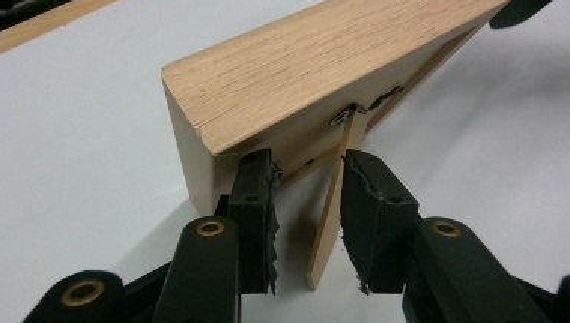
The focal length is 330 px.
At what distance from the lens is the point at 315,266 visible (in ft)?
0.50

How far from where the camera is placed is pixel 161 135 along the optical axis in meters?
0.23

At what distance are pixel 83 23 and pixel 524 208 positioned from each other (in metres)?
0.42

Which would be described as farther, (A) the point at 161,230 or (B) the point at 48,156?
(B) the point at 48,156

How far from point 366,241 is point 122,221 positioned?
0.16 meters

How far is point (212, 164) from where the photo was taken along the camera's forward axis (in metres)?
0.08

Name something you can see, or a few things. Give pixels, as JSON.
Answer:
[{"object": "thin wooden prop leg", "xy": [328, 227]}]

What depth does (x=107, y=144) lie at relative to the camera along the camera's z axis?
229 millimetres

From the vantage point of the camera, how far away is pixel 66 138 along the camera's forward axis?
0.23 meters

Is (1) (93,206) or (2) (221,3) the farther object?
(2) (221,3)

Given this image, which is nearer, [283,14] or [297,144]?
[297,144]

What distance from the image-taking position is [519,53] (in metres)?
0.28

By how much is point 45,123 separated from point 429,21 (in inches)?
10.56

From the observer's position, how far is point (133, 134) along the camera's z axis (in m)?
0.23

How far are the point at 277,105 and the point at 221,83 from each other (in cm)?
1.4

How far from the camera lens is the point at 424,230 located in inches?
2.82

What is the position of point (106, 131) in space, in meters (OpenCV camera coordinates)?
(-0.132, -0.022, 0.238)

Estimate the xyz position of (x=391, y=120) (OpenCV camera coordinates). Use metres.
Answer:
(0.077, -0.029, 0.237)
